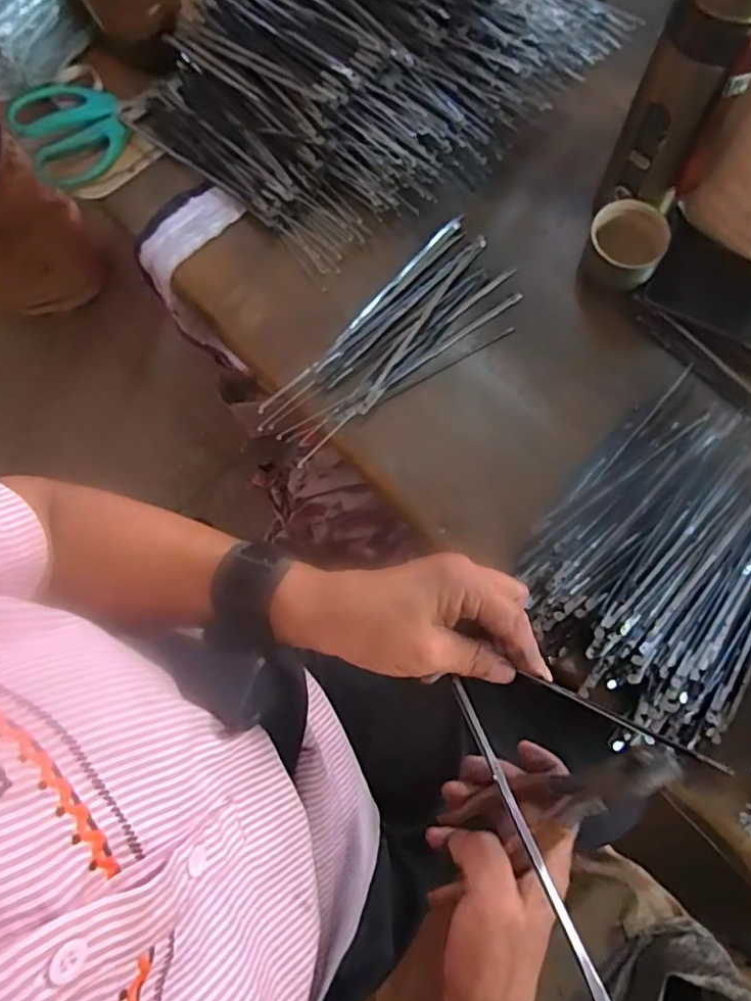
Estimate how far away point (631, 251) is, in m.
0.479
